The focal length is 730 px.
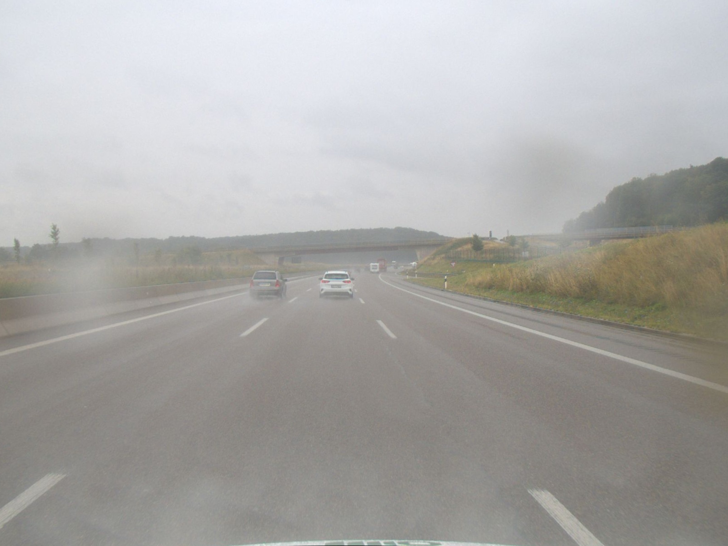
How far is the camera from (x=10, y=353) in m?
13.1

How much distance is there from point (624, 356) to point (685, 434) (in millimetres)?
6742

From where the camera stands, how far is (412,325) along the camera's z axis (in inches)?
815

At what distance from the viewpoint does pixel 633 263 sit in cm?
3343

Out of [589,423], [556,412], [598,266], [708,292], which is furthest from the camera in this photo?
[598,266]

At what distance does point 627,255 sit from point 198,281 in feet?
71.9

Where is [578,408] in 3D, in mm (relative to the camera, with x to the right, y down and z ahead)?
(2422, 1464, 8376)

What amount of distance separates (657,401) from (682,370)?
10.9 feet

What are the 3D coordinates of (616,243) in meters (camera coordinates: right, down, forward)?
(13.86, -1.57, 40.67)

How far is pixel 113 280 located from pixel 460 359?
15644 mm

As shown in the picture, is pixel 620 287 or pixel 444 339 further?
pixel 620 287

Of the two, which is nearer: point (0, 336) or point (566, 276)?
point (0, 336)

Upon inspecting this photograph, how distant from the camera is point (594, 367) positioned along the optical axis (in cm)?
1196

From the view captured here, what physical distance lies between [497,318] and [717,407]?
15.4 metres

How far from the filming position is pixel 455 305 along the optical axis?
32.0m

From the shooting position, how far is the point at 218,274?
4726cm

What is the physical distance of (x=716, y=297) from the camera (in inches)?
919

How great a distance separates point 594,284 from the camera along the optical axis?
1329 inches

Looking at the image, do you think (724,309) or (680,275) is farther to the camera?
(680,275)

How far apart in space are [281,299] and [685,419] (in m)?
29.0

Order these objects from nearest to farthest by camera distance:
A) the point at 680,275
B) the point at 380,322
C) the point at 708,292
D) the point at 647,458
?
the point at 647,458 < the point at 380,322 < the point at 708,292 < the point at 680,275

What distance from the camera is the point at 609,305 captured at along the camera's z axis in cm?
3064

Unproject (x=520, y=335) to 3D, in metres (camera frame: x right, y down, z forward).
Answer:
(3.80, 1.44, 18.00)
